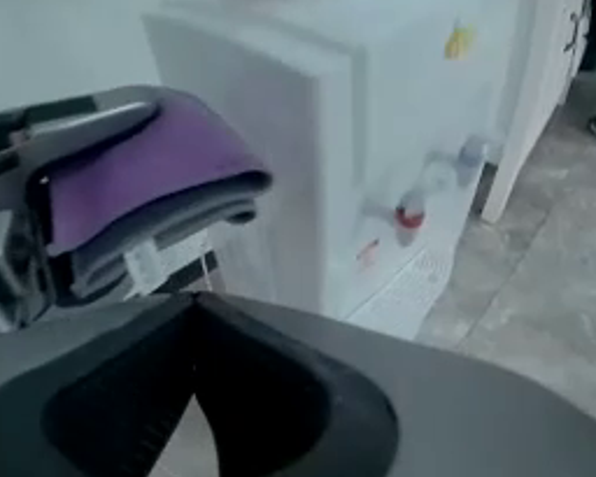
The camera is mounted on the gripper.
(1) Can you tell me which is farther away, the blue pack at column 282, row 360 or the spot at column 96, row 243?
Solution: blue pack not found
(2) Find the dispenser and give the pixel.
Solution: column 357, row 126
